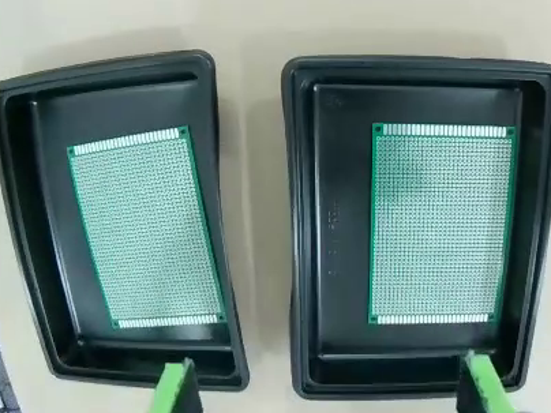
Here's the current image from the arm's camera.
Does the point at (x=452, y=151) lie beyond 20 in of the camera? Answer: no
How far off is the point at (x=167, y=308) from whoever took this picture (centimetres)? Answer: It's about 29.6 cm away.
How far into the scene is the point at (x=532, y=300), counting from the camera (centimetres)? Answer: I'd estimate 23.8 cm.
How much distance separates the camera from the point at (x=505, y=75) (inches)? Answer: That's 8.4 in.
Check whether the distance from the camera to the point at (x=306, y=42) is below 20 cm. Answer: no
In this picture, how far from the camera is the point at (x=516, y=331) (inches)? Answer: It's roughly 9.8 in from the lens.
